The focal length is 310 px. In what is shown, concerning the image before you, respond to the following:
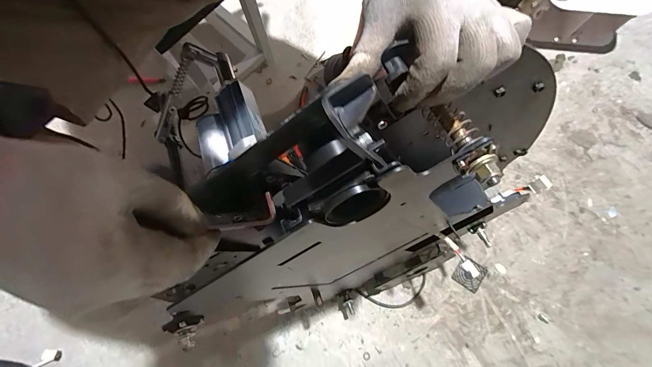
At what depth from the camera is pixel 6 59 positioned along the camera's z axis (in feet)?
0.99

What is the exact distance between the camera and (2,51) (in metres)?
0.30

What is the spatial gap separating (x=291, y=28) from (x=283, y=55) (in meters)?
0.08

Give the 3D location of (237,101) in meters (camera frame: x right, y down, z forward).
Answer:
(-0.090, -0.083, 0.315)

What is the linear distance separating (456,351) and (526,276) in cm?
22.7

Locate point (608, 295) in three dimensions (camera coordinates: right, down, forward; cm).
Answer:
(61.6, 24.4, 67.5)

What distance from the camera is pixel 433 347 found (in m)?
0.66

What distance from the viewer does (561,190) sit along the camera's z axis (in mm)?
729

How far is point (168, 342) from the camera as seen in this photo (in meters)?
0.67

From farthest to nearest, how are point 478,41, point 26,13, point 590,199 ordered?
point 590,199 > point 26,13 > point 478,41

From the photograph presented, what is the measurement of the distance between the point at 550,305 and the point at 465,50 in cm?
71.7

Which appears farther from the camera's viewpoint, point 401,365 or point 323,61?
point 323,61

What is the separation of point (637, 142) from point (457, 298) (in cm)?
58.2

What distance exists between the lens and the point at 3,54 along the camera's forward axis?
0.984 feet

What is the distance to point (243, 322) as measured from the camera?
671 millimetres

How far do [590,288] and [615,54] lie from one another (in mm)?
614

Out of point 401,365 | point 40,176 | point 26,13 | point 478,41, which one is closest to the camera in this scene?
point 40,176

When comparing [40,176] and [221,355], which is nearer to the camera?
[40,176]

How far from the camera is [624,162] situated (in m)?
0.74

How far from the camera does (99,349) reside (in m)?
0.66

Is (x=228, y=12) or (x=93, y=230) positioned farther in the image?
(x=228, y=12)

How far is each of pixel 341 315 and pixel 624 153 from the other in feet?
2.52

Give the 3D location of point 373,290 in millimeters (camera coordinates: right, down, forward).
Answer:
(104, 235, 679)
